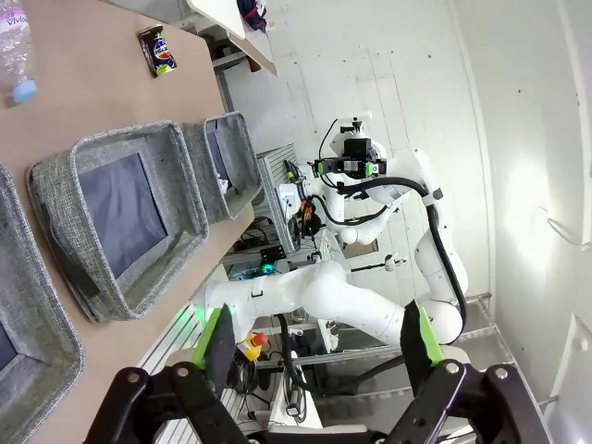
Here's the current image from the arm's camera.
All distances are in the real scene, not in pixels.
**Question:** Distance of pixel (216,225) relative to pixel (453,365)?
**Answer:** It comes to 29.5 in.

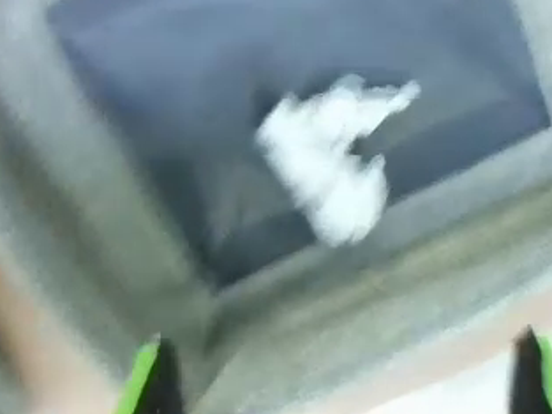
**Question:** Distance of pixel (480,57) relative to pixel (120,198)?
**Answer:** It comes to 7.3 in.

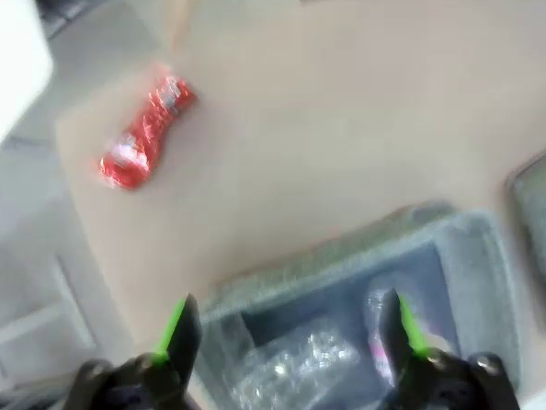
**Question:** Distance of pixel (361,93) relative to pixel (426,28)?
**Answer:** It comes to 4.6 in.

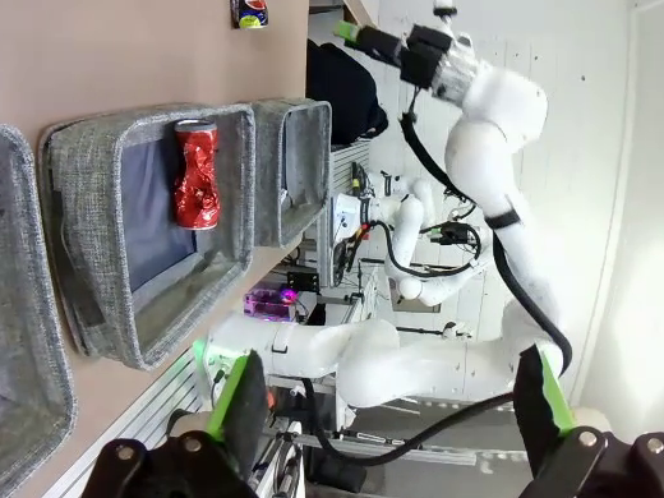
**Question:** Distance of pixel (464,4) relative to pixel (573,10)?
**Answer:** It comes to 33.6 in.

